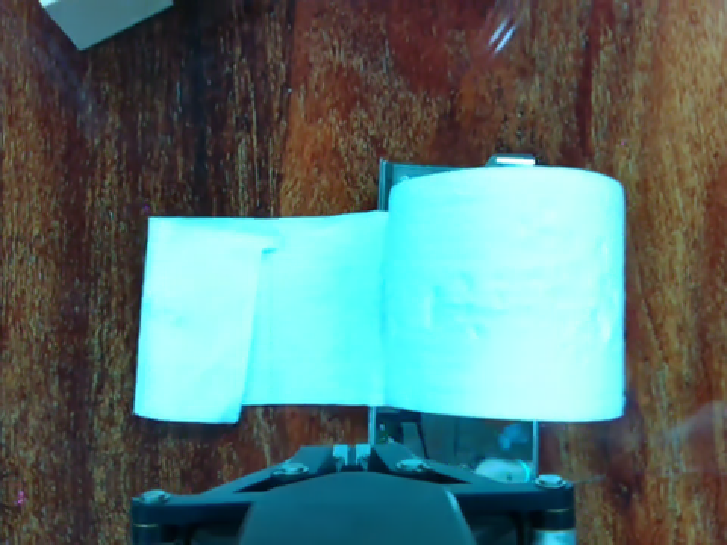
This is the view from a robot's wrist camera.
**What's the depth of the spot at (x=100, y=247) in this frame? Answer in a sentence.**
The z-distance from the camera to the spot at (x=100, y=247) is 15 in.

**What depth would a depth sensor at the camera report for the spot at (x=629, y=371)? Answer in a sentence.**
Looking through the camera, the spot at (x=629, y=371) is about 16 in away.

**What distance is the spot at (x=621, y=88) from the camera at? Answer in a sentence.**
Measured from the camera, the spot at (x=621, y=88) is 17 in away.

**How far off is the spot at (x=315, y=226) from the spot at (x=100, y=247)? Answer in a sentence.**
The actual distance between the spot at (x=100, y=247) and the spot at (x=315, y=226) is close to 5 in.

